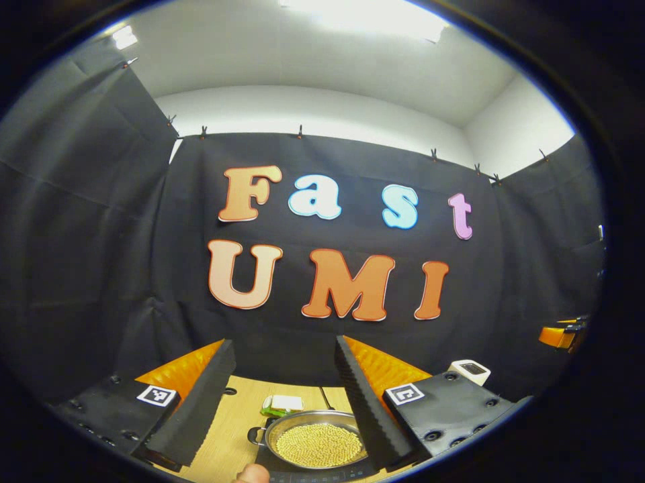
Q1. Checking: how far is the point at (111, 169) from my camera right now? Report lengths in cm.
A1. 44.9 cm

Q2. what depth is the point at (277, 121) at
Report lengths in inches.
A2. 73.6 in

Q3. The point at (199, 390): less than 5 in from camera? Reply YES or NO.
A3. YES

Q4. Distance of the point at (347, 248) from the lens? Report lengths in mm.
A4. 883 mm

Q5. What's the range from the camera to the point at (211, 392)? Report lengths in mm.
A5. 75 mm

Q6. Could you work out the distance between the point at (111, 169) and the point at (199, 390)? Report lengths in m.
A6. 0.881 m

